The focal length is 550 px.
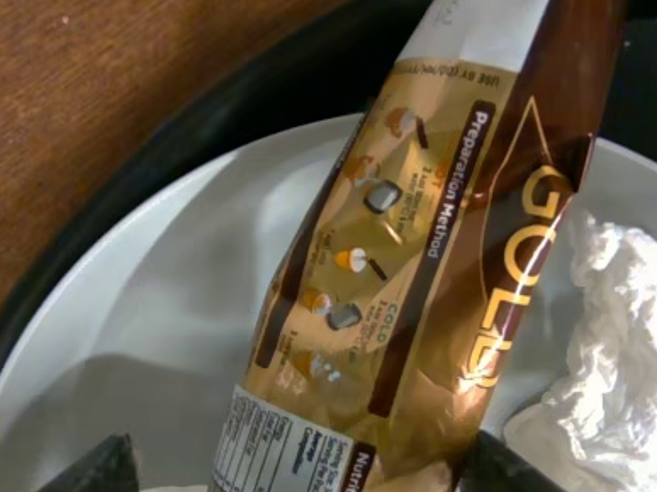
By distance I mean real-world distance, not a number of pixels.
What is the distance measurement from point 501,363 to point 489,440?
0.014 m

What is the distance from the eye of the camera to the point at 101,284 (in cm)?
10.9

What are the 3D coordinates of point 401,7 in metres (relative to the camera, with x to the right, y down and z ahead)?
(0.014, -0.047, 0.111)

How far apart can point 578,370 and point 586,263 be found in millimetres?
22

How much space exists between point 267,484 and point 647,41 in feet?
0.410

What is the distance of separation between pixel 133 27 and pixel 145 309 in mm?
67

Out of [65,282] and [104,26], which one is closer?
[65,282]

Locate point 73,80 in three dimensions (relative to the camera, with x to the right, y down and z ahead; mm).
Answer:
(-61, -39, 130)

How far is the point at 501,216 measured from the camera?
0.259 feet

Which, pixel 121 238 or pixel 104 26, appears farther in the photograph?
pixel 104 26

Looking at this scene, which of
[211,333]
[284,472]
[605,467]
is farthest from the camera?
[211,333]

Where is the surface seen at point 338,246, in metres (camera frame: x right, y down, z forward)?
(0.001, 0.000, 0.081)

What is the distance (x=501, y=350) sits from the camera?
0.081m

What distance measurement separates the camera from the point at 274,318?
8.4 centimetres

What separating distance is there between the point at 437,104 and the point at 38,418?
0.334 feet

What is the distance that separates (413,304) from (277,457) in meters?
0.030

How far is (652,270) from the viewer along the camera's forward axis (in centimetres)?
10.8

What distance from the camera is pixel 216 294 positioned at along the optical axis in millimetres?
125

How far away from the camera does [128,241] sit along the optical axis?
10.7 cm

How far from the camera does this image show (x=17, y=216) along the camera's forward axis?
0.129 meters

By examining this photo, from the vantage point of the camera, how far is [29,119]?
129mm

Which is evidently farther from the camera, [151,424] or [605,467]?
[151,424]

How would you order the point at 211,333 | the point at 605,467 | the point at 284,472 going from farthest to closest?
the point at 211,333 > the point at 605,467 > the point at 284,472
